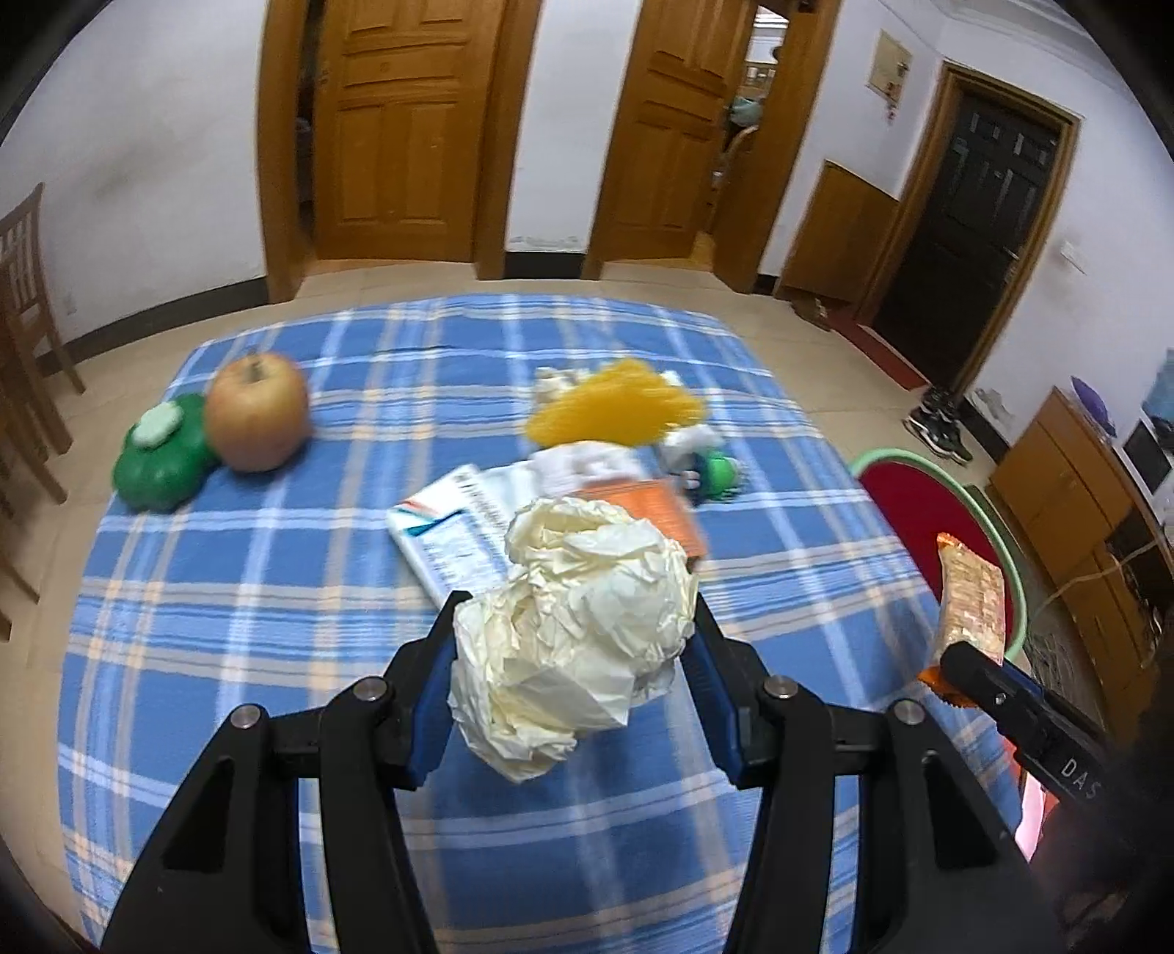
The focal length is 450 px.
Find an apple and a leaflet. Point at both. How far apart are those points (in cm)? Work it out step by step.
Apple: pixel (257, 418), depth ≈ 18.9 cm
Leaflet: pixel (447, 535), depth ≈ 19.3 cm
Offset in the image plane ≈ 12.4 cm
Depth offset = 19.3 - 18.9 = 0.4 cm
Straight-line distance = sqrt(offset in the image plane^2 + depth offset^2) = sqrt(12.4^2 + 0.4^2) = 12.4 cm
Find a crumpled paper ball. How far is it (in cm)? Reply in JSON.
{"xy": [579, 638], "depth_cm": 8.3}
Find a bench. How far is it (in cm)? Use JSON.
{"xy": [219, 660], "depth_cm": 14.4}
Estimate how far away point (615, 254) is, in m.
2.09
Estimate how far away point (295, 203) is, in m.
1.30
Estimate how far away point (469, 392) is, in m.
0.30
